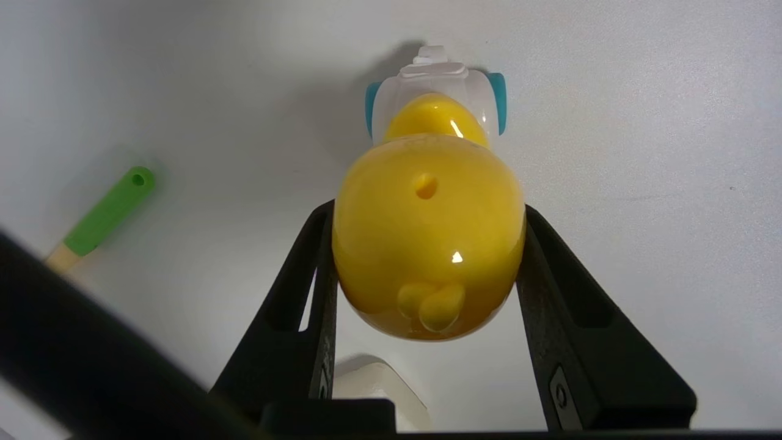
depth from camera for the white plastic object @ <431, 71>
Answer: 14.7 cm
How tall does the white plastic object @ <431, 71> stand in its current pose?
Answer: 3.7 cm
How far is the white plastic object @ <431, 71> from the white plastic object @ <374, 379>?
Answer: 17.3 cm
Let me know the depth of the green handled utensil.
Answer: 21.1 cm
